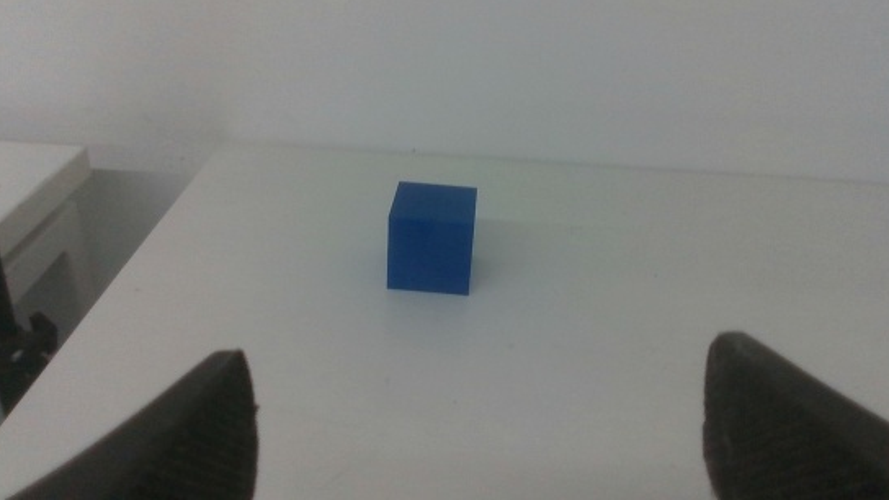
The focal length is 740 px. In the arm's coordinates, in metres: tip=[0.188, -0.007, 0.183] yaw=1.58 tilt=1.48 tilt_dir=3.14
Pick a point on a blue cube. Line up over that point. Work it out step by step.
Blue cube: pixel (432, 239)
Spot straight below the gripper: below the image
Offset right in the image ~ -0.008 m
Offset up in the image ~ 0.294 m
Image right, in the arm's axes = (cos(yaw), sin(yaw)) = (cos(1.58), sin(1.58)) = (-0.009, 1.000)
Image up, in the arm's axes = (-sin(yaw), cos(yaw)) = (-1.000, -0.009)
Move = offset right * image right + offset up * image up = -0.008 * (-0.009, 1.000) + 0.294 * (-1.000, -0.009) = (-0.294, -0.011) m
Goal = tip + move = (0.188, -0.007) + (-0.294, -0.011) = (-0.106, -0.018) m
Distance to move = sqrt((-0.294)**2 + (-0.011)**2) = 0.294 m
Lined up before moving (within 0.02 m)? 0.294 >= 0.02, so no
